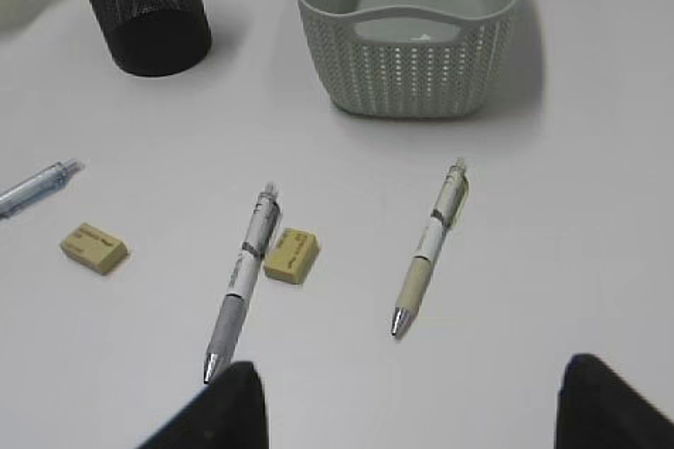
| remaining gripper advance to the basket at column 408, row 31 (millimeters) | 389 |
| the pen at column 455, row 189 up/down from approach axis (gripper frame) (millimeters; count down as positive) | 65 |
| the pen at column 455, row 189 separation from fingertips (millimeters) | 336 |
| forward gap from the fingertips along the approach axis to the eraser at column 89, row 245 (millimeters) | 290 |
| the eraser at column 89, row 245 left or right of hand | left |
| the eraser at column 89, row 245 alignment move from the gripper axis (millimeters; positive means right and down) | (-188, 86) |
